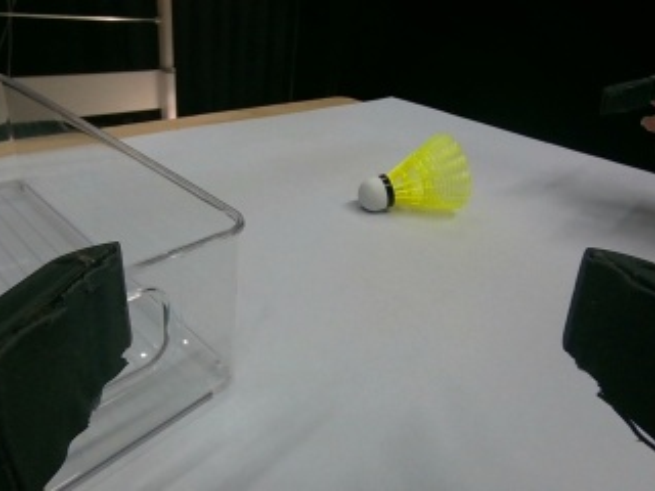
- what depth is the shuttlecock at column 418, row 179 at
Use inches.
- 13.8 inches.
